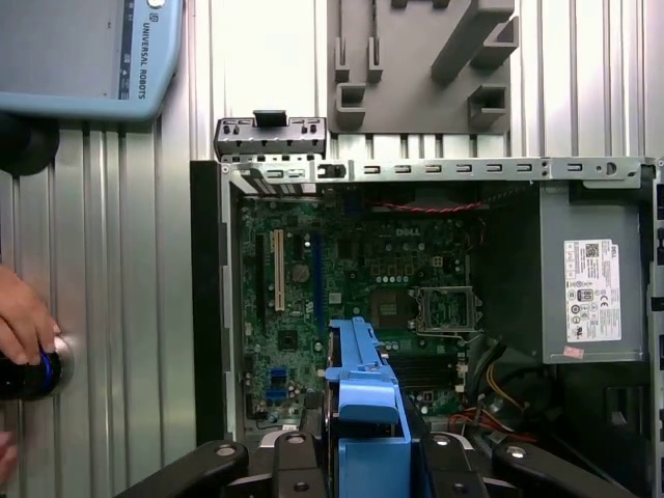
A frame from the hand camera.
the blue carrier located at <365, 389> range from camera ... 13 cm
camera depth of the spot at <488, 339> ... 46 cm
measured depth of the spot at <232, 57> ... 46 cm
3D distance between the blue carrier located at <365, 389> and the spot at <495, 160> ... 23 cm
real distance the spot at <471, 121> to the spot at <232, 57> ... 28 cm
the spot at <495, 160> camera depth ... 29 cm
the spot at <161, 25> observed depth ... 42 cm
the spot at <161, 25> ↔ the spot at <242, 199> distance ... 20 cm
